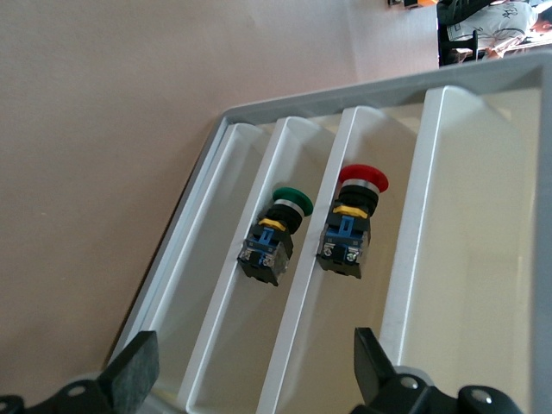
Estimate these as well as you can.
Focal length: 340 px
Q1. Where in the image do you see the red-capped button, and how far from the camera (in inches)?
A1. (349,224), 8.7 in

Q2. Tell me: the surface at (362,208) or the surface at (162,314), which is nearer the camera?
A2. surface at (362,208)

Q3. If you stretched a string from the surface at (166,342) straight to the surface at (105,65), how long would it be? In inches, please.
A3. 9.0

